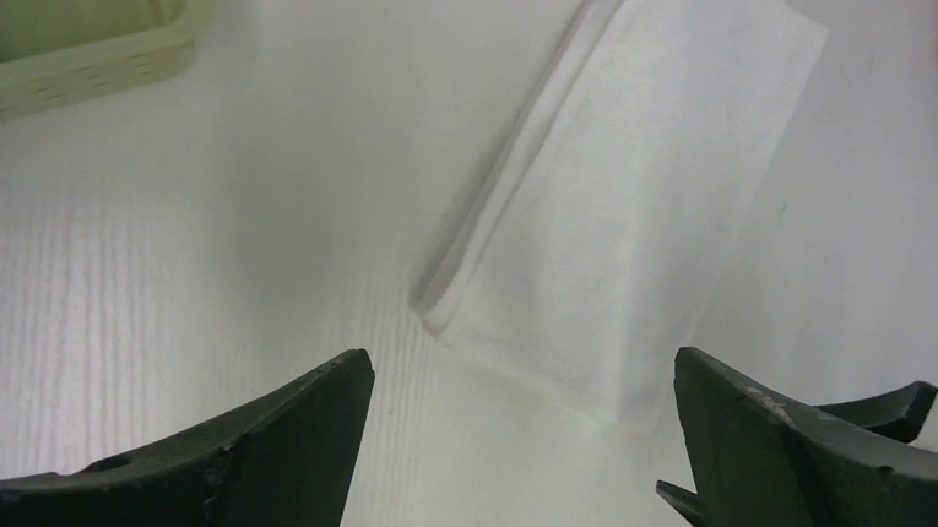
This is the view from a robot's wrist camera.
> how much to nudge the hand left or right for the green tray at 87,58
Left by 127 mm.
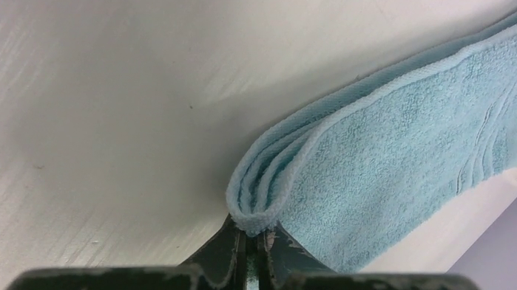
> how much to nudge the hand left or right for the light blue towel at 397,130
Right by 78 mm.
